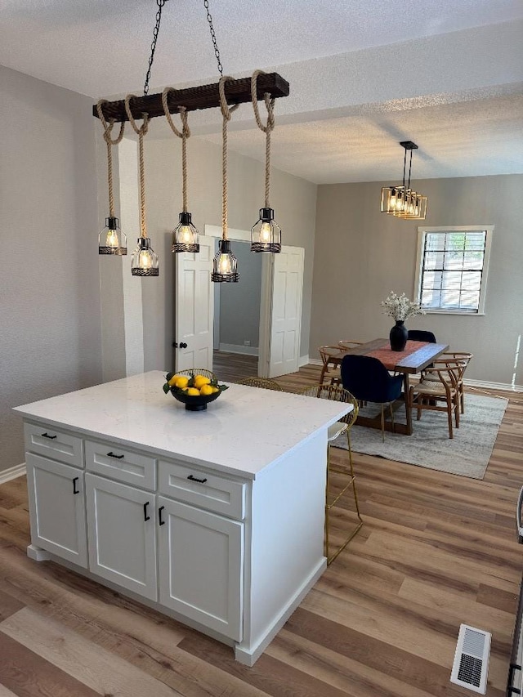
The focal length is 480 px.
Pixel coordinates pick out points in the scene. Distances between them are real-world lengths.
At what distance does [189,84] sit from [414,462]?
11.7ft

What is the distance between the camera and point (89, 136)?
13.1ft

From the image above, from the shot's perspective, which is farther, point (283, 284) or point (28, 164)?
point (283, 284)

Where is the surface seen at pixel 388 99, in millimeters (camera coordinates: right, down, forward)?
(785, -1539, 2988)

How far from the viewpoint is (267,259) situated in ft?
22.2

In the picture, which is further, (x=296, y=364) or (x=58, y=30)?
(x=296, y=364)

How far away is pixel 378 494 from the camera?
11.9 feet

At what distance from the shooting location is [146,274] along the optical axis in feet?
7.84

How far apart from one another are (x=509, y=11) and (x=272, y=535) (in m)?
2.85

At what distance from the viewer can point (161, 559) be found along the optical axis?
2178 millimetres

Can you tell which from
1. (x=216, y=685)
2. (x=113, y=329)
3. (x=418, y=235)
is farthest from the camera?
(x=418, y=235)

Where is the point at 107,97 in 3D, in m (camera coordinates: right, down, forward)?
(-1.26, -2.05, 3.95)

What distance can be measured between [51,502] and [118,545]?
49cm

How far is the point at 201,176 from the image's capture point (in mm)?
5336

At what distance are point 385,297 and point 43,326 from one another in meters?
5.46

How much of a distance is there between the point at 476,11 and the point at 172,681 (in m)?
3.46

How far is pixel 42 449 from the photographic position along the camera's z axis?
8.18ft

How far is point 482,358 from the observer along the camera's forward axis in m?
7.16

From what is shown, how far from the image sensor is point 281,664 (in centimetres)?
204

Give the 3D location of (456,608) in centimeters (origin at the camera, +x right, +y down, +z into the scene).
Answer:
(98, 130, 243)

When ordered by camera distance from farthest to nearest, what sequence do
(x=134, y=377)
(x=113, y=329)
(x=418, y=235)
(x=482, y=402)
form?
(x=418, y=235) → (x=482, y=402) → (x=113, y=329) → (x=134, y=377)

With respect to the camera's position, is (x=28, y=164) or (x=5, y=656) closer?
(x=5, y=656)

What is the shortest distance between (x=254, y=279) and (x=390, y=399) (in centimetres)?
478
